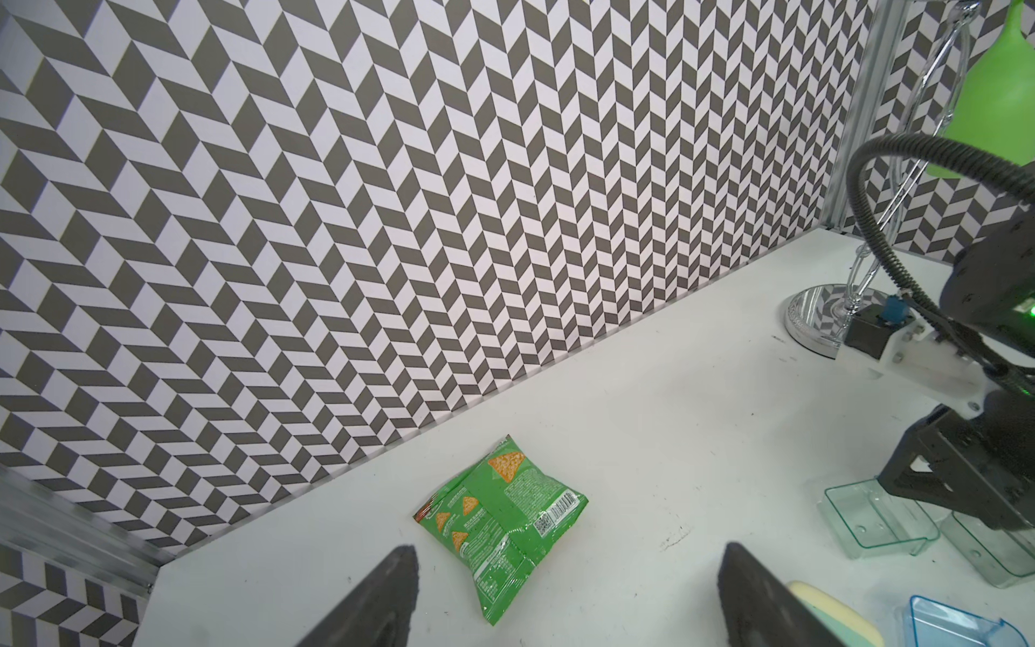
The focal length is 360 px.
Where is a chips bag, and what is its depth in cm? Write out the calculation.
Location: (501, 513)
Edges: (444, 485), (539, 561)
Span in the image = √((539 - 444)² + (561 - 485)²) = 122 px
Physical span ≈ 12.9 cm
Depth = focal length × physical span / span in the image = 360 × 12.9 / 122 = 38.1 cm
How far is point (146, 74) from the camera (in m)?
0.271
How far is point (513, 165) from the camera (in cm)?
42.4
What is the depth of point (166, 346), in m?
0.358
